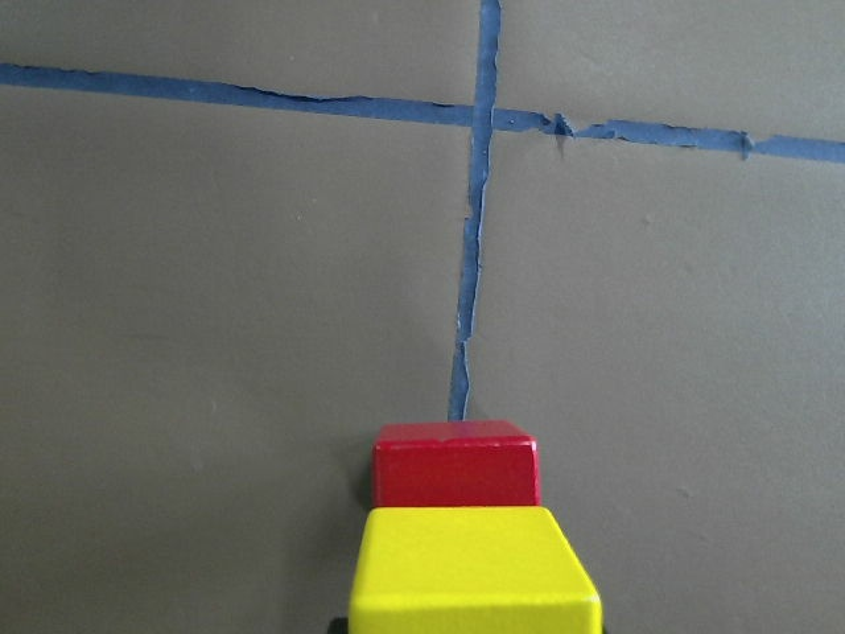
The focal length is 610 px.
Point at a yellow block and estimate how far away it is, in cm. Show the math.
Position in the image: (462, 568)
Endpoints: (357, 570), (584, 570)
Size in the image = 584 - 357 = 227 px
Actual size ≈ 5.3 cm
Depth = focal length * actual size / size in the image = 610 * 5.3 / 227 = 14.2 cm
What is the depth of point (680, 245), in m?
0.287
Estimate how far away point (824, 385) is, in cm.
28.6
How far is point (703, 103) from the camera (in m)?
0.290
